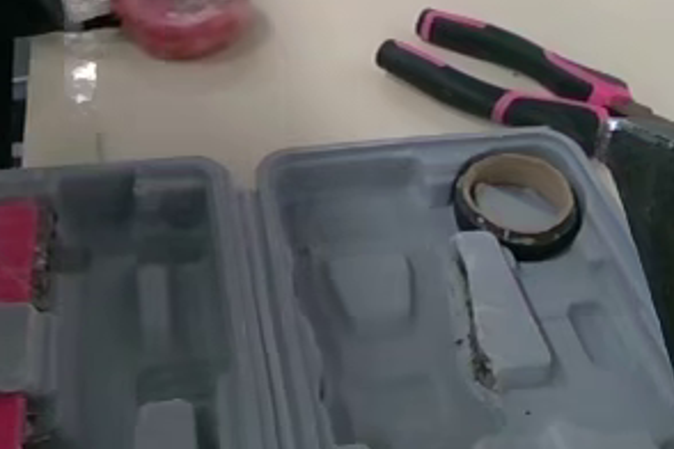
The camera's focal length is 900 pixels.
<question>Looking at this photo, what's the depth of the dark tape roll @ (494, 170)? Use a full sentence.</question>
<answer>The range from the camera to the dark tape roll @ (494, 170) is 32.0 cm.</answer>
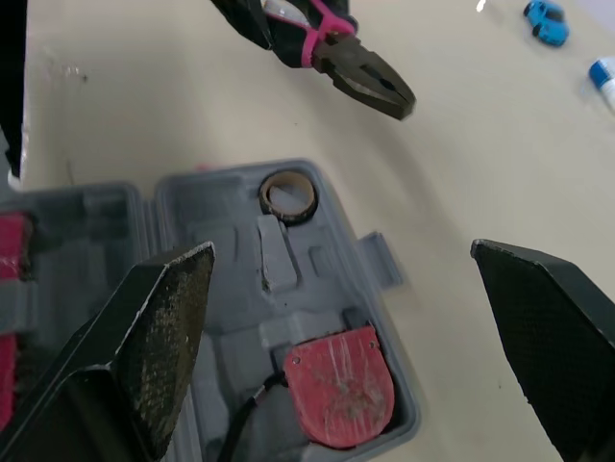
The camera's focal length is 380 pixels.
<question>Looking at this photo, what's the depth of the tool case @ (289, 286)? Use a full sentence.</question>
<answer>The range from the camera to the tool case @ (289, 286) is 23.7 cm.</answer>
